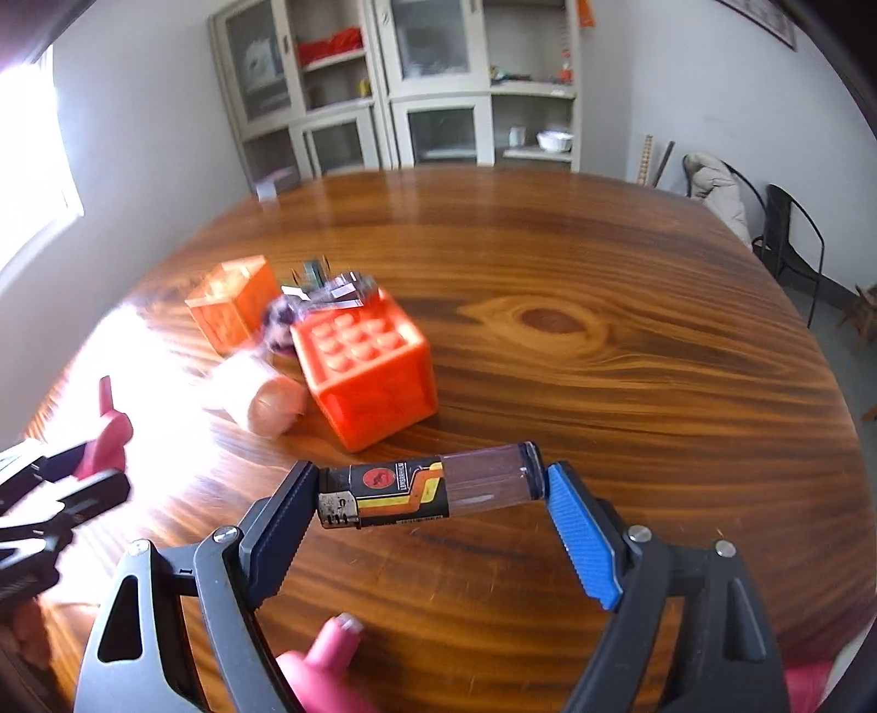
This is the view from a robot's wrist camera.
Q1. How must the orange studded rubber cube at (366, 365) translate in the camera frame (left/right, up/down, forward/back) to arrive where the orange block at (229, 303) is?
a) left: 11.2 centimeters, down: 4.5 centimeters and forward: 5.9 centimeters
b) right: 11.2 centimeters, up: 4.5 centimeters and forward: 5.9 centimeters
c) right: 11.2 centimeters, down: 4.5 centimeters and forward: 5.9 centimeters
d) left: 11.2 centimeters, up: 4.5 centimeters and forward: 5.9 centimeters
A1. d

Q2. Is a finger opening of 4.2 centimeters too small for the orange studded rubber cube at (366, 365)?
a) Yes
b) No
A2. a

